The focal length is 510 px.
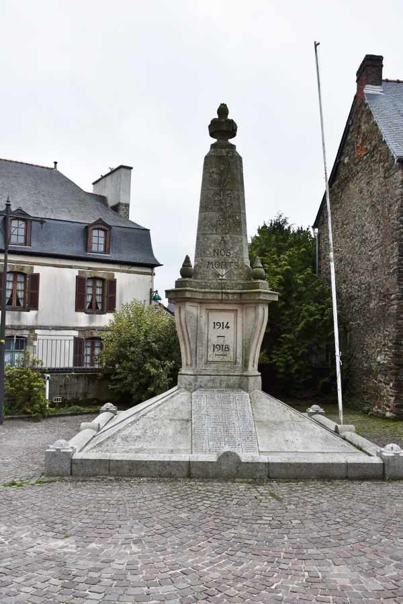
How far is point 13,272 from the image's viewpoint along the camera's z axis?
68.1 feet

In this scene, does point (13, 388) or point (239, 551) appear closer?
point (239, 551)

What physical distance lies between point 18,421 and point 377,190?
11.9 m

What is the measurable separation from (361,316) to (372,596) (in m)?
13.3

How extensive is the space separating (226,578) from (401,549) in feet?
5.40

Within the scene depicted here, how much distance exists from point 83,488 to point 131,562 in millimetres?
2130

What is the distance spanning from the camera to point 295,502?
5605 millimetres

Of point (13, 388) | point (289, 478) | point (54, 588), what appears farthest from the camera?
point (13, 388)

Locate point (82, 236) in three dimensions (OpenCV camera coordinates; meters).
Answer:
(-5.24, -2.88, 22.36)

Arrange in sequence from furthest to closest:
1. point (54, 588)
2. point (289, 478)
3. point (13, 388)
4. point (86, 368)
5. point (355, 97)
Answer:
1. point (355, 97)
2. point (86, 368)
3. point (13, 388)
4. point (289, 478)
5. point (54, 588)

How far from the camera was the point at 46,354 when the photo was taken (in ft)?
53.8

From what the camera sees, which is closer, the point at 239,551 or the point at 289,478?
the point at 239,551

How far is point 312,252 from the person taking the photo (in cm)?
2102

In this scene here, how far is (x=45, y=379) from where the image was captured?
13.5 m

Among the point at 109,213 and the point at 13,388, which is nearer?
the point at 13,388

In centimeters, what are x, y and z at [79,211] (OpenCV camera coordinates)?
(-559, -414, 2334)

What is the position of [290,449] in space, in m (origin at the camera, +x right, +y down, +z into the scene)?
(1.21, 2.02, 6.93)

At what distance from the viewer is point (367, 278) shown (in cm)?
1584

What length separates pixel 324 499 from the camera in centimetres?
574

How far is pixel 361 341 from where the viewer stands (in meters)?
16.2

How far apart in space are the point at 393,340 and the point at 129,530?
1101 cm

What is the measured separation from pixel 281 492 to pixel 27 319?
1700 cm

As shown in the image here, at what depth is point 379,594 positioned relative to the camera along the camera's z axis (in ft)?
11.9
